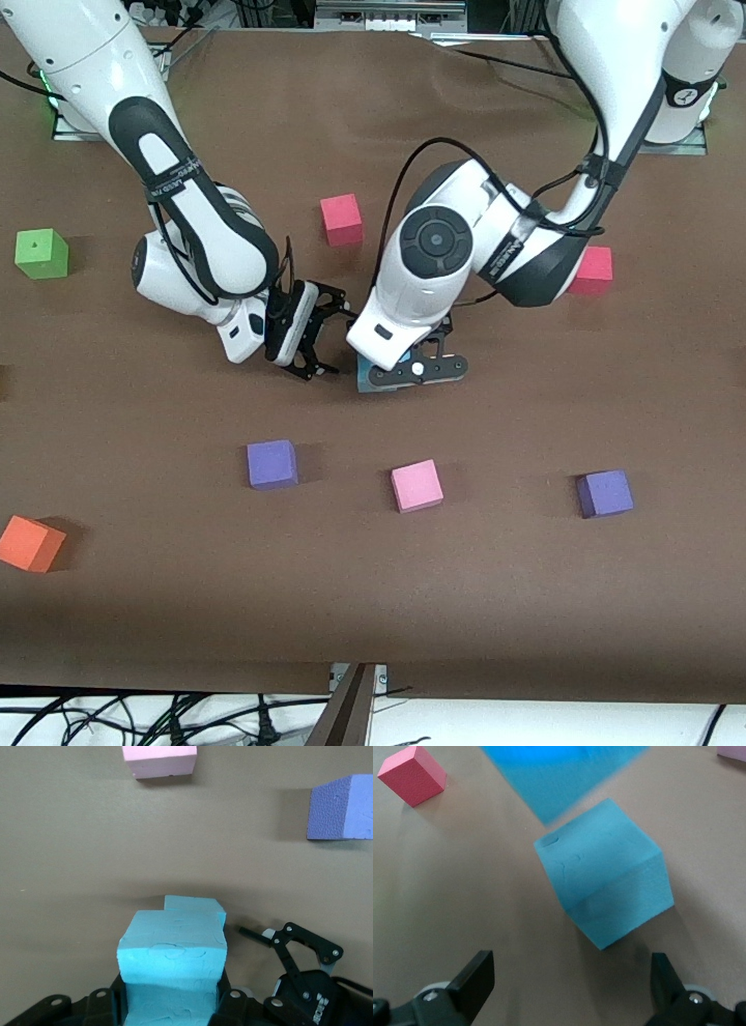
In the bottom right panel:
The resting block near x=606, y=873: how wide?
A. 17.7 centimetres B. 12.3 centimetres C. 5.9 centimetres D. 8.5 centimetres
C
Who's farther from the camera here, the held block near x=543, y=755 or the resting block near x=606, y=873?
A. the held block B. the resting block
B
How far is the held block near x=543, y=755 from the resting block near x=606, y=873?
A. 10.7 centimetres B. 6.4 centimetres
B
